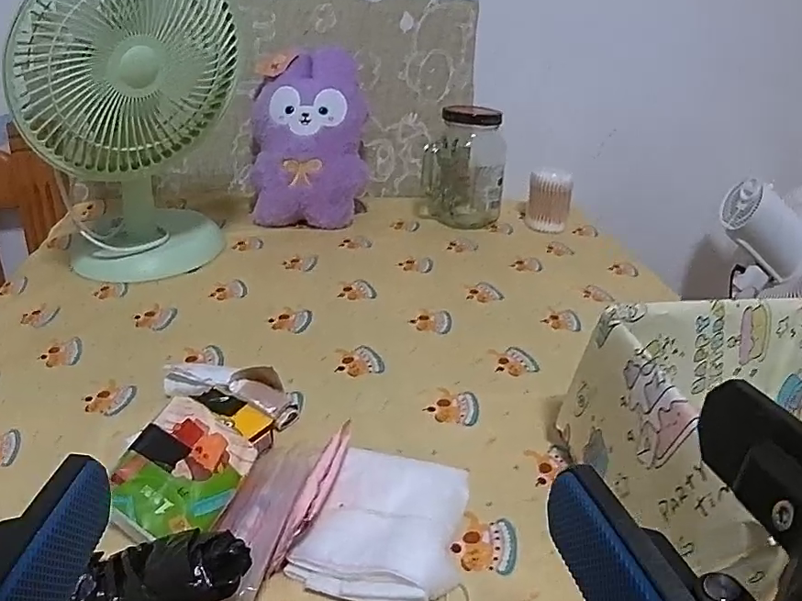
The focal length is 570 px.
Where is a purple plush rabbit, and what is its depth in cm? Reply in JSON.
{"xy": [306, 149], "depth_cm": 63.1}
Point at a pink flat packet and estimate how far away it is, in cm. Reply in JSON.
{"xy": [287, 501], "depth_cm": 26.1}
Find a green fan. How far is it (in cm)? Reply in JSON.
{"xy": [122, 102], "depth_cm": 42.2}
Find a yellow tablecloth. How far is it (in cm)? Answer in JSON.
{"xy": [365, 321], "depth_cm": 47.1}
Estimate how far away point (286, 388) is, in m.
0.390
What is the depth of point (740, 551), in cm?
15.7
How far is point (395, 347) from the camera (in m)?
0.435
